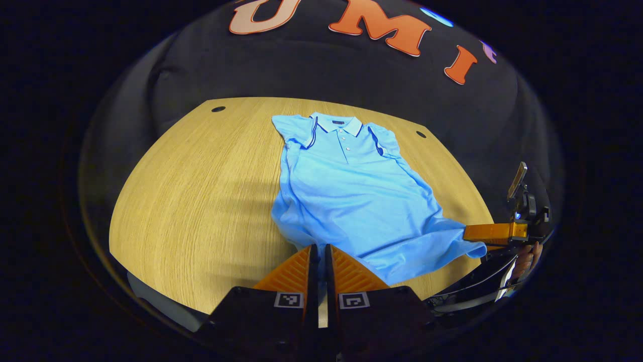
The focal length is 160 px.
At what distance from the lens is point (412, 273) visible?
190 mm

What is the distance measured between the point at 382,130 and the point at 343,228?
40.6 cm

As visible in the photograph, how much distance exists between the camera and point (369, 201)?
276mm

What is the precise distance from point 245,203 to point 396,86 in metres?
0.715

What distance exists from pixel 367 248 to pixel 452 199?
0.328 meters

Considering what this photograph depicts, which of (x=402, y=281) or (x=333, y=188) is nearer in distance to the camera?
(x=402, y=281)

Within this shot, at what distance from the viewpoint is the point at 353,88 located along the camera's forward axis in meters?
0.536

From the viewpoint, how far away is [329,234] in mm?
222

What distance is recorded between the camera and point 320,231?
0.729 feet

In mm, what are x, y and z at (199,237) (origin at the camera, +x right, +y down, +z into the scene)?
(-182, 89, 178)

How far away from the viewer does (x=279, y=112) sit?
477mm

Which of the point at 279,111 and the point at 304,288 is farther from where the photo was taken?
the point at 279,111

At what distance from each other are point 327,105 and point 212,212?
0.599m

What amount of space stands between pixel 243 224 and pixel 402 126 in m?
0.705

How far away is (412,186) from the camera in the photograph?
0.326 meters

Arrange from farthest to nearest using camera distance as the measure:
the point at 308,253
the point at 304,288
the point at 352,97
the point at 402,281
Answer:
1. the point at 352,97
2. the point at 402,281
3. the point at 308,253
4. the point at 304,288

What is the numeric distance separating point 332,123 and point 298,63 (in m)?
0.322

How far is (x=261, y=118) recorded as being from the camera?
0.433m

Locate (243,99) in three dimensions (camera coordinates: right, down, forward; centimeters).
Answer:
(-32.8, -41.4, 53.7)

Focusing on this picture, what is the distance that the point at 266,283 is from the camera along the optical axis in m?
0.081

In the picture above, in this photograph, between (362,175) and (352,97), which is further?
(352,97)

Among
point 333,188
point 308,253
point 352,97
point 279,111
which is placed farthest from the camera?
point 352,97

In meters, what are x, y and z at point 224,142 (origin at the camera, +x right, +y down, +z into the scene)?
(-0.234, -0.118, 0.330)
